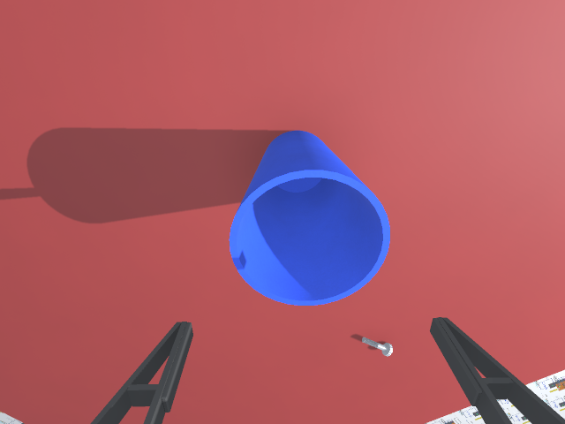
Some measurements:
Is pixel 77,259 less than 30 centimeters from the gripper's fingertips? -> yep
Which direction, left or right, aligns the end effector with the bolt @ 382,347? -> right
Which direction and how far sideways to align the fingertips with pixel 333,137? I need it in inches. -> right 1.1 inches
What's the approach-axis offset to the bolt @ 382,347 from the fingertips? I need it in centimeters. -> ~14.4 centimeters
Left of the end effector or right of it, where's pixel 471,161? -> right
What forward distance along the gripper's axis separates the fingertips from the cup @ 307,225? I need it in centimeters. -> ~9.9 centimeters
